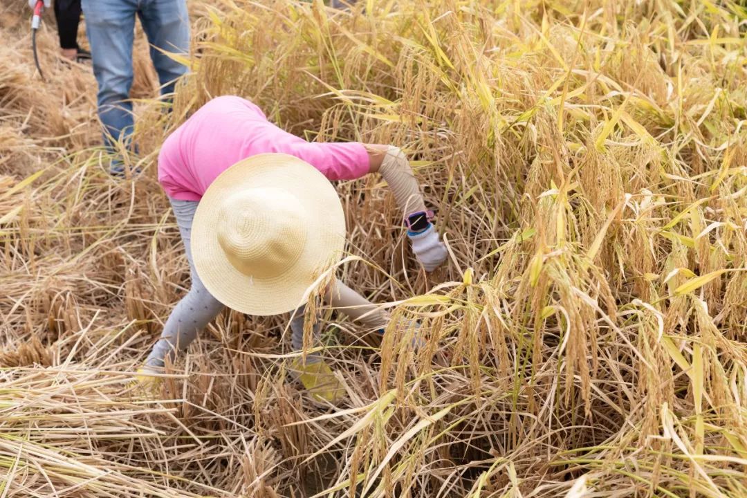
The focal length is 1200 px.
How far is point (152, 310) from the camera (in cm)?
367.9
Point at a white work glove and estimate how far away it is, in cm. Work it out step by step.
Pixel: (429, 247)
Edge pixels: (420, 232), (438, 266)
Size in the image = sqrt((438 - 420)^2 + (266 - 232)^2) = 38 px
Real size ≈ 10.4 cm
Depth = focal length * real size / size in the image = 1200 * 10.4 / 38 = 328.4 cm
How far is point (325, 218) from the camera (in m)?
3.132
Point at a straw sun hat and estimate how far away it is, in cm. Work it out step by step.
Pixel: (266, 233)
Edge pixels: (224, 303), (309, 164)
Size in the image = sqrt((309 - 224)^2 + (303 - 164)^2) = 163 px
Real size ≈ 42.4 cm
Depth = focal length * real size / size in the image = 1200 * 42.4 / 163 = 312.1 cm
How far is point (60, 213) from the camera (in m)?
4.224
